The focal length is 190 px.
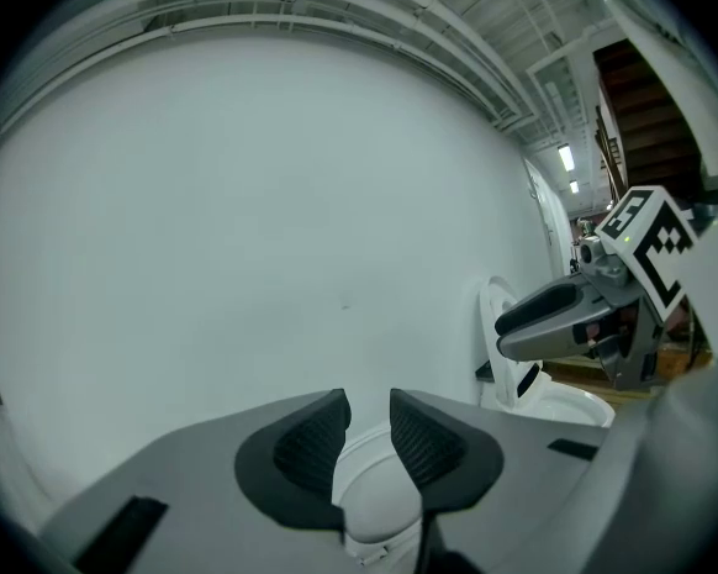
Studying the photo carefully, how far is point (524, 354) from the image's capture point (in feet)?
0.40

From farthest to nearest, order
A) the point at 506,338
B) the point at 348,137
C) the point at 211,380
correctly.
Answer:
the point at 348,137 → the point at 211,380 → the point at 506,338

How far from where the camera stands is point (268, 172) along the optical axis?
1.568 ft

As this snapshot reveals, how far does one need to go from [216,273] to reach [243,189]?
9.61 inches

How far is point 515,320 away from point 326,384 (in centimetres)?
47.8

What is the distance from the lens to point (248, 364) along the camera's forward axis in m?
0.41

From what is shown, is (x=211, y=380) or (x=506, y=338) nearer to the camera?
(x=506, y=338)

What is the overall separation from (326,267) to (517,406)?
965 mm

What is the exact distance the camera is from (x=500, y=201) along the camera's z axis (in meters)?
1.11

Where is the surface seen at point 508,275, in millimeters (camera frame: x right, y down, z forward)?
(990, -84, 1026)

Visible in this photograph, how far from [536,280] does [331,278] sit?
6.246 ft

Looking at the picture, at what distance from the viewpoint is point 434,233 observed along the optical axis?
734 mm

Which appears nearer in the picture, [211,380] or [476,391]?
[211,380]

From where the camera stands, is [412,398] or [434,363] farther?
[434,363]

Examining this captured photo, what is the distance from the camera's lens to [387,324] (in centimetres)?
58.9

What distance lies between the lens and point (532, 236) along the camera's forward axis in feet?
4.66

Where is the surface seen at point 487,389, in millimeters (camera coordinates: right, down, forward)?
(621, 492, 711)

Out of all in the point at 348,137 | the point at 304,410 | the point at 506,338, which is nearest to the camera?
the point at 304,410

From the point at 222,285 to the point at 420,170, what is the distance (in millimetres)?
873

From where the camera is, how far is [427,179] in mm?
761

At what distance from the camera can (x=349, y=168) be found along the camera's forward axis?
0.59 meters

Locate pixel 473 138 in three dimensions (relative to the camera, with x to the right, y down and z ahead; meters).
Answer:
(0.880, -1.181, 1.102)

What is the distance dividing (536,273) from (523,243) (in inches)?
14.97
